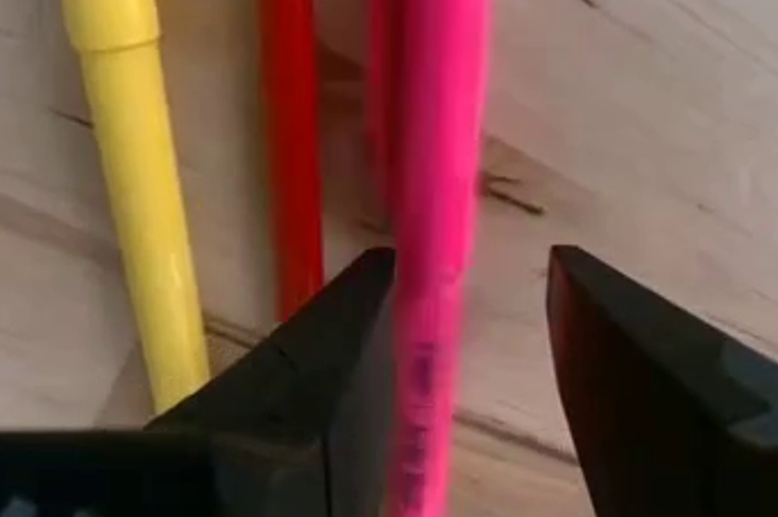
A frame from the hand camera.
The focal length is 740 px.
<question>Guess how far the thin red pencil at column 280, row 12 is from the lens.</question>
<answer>4.0 inches.</answer>
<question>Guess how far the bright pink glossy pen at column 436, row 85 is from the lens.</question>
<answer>4.0 inches.</answer>
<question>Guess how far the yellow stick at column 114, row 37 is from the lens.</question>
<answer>3.7 inches.</answer>
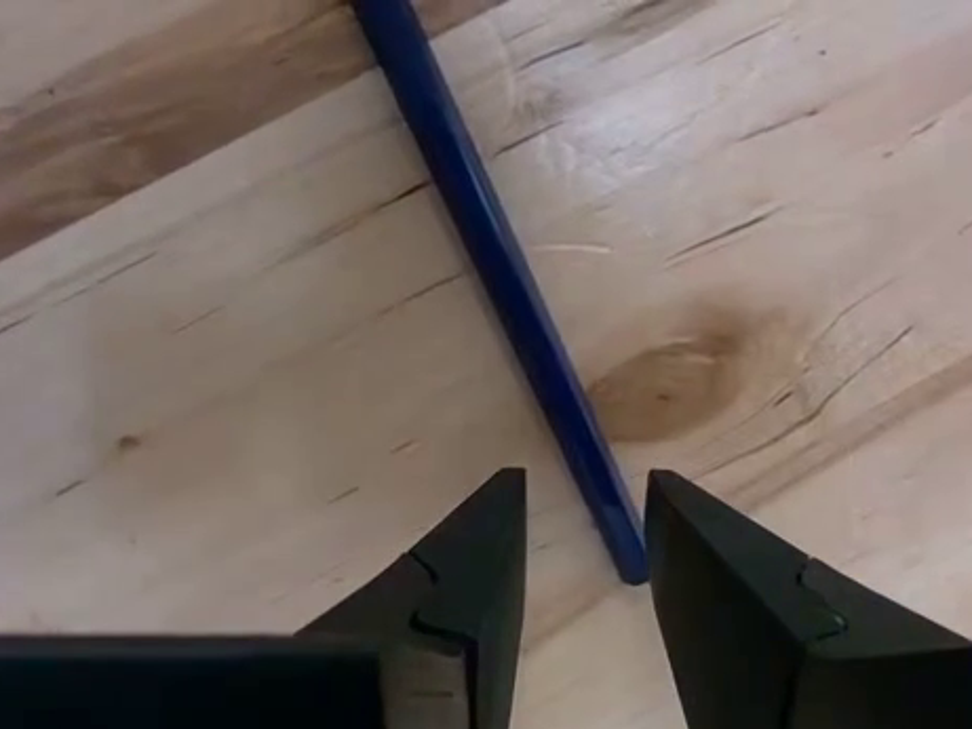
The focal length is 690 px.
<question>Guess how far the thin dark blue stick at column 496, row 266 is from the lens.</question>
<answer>4.1 inches.</answer>
